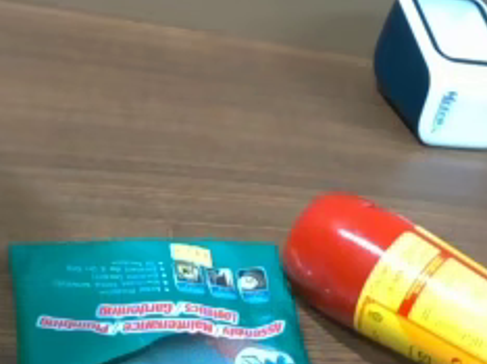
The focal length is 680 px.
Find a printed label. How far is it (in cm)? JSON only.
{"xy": [438, 310], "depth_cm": 29.7}
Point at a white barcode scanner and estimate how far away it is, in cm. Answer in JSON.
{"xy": [448, 69], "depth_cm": 50.6}
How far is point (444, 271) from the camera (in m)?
0.304
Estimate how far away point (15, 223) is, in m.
0.363
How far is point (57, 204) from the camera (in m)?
0.382
